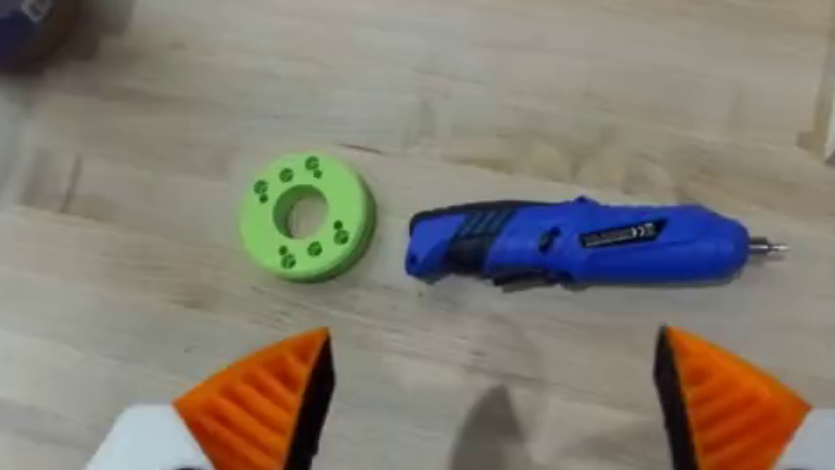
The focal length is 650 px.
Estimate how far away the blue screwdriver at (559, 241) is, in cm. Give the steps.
Physical size ≈ 22.2 cm
Edges: (410, 241), (772, 241)
Size in the image = 772 - 410 = 362 px
Depth = focal length * physical size / size in the image = 650 * 22.2 / 362 = 39.9 cm
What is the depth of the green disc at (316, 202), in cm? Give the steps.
Physical size ≈ 8.5 cm
Edges: (275, 272), (341, 162)
Size in the image = sqrt((341 - 275)^2 + (272 - 162)^2) = 128 px
Depth = focal length * physical size / size in the image = 650 * 8.5 / 128 = 43.2 cm
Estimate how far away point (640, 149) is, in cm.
42.8
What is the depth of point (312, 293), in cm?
44.0
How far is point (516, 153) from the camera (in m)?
0.440
